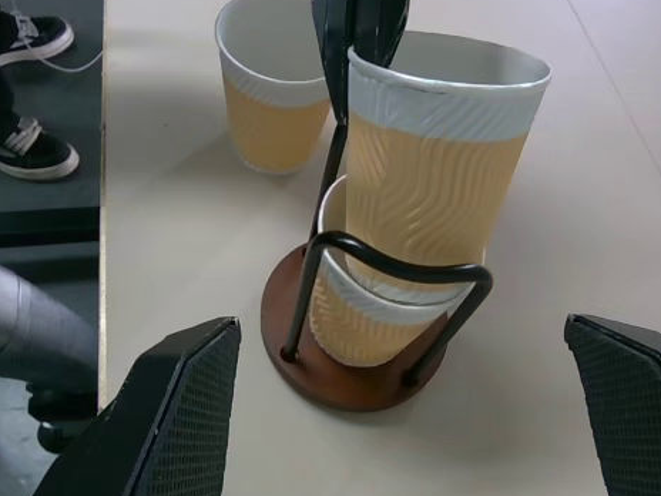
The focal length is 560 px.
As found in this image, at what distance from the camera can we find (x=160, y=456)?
0.06 metres

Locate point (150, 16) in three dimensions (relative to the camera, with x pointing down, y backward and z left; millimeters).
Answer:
(-168, -419, 131)

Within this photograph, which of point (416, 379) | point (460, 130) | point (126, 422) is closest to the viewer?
point (126, 422)

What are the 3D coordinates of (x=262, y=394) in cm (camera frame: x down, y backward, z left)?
(7.7, -29.4, 3.6)

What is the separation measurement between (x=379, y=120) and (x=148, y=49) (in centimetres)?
28.1

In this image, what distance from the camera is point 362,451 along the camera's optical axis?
0.29 m

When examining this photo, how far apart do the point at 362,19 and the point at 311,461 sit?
0.21 m

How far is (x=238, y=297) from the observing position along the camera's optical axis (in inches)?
12.61

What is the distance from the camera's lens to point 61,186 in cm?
120.7

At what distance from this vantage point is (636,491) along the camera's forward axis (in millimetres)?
76

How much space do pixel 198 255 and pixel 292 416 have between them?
0.355ft

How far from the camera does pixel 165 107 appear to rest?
380 mm

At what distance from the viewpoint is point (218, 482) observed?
0.09m

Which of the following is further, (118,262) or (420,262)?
(118,262)

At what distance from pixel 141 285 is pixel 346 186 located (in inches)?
5.99

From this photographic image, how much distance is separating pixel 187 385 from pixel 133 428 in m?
0.01

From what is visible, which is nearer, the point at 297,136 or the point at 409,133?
the point at 409,133

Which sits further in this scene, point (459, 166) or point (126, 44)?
point (126, 44)

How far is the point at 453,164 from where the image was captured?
0.601 ft

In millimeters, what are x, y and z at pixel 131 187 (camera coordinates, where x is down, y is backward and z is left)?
(-36, -344, 120)

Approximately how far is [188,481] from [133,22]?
41.1 centimetres

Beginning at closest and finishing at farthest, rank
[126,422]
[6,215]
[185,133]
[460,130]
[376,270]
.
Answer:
[126,422], [460,130], [376,270], [185,133], [6,215]

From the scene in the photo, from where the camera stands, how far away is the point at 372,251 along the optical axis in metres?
0.21
